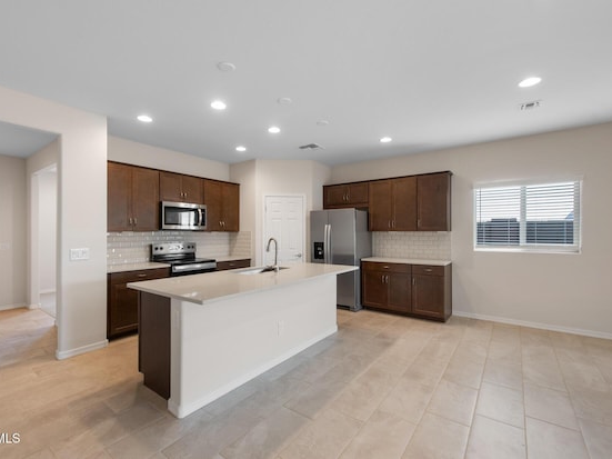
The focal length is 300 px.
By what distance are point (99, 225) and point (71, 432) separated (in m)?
2.20

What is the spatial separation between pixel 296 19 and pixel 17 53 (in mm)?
2187

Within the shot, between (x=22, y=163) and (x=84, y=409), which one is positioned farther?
(x=22, y=163)

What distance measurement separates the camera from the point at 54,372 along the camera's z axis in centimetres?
285

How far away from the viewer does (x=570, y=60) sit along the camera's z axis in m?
2.46

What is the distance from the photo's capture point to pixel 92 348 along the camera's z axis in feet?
11.1

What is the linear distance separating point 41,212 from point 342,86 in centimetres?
646

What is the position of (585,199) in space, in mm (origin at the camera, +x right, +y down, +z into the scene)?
(3626, -388, 4022)

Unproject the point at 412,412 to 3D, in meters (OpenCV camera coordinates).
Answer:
(0.80, 1.39, 2.31)

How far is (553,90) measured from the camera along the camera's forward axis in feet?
9.77

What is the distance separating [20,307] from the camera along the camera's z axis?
5.16 metres

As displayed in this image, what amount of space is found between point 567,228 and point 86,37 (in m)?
5.71

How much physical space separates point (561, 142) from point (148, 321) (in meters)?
5.41

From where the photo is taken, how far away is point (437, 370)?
9.85ft

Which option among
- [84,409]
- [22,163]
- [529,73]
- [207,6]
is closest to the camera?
[207,6]

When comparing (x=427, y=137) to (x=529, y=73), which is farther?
(x=427, y=137)

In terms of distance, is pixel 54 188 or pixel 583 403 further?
pixel 54 188

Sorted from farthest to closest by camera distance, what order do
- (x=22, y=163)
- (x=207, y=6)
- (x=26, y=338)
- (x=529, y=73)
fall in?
(x=22, y=163) > (x=26, y=338) > (x=529, y=73) > (x=207, y=6)

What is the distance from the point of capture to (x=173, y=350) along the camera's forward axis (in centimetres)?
228

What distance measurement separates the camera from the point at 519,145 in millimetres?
4422

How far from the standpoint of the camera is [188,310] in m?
2.24

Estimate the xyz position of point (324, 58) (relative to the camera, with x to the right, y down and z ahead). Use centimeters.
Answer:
(15, -135, 240)

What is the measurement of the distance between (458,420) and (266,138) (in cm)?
387
